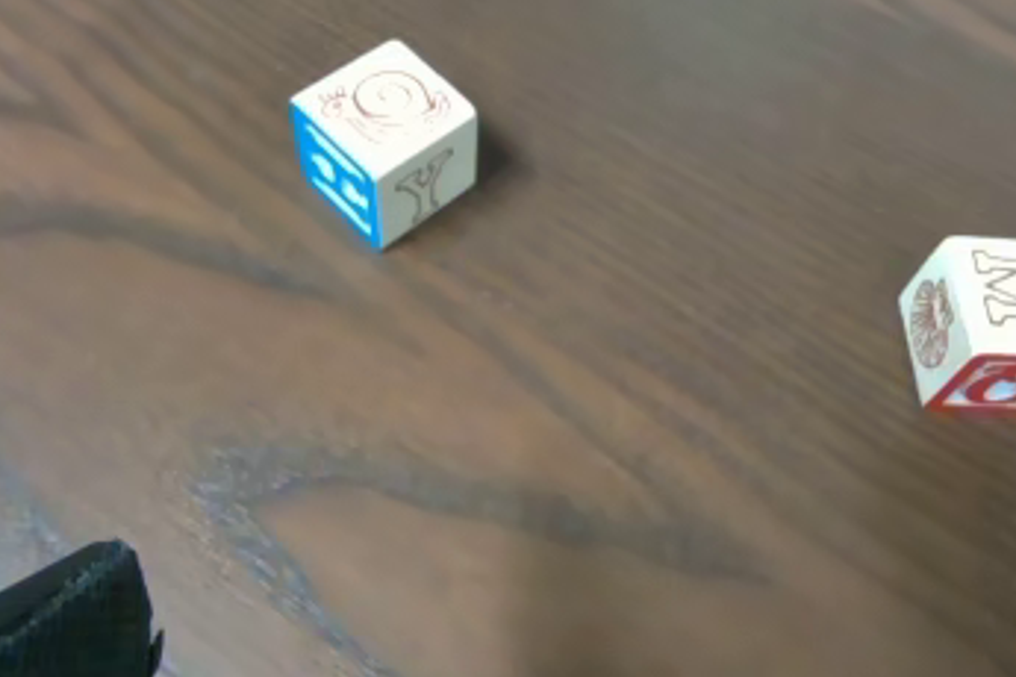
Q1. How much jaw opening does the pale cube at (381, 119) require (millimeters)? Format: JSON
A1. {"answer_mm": 41}

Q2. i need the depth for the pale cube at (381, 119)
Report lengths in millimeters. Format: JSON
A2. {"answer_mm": 210}

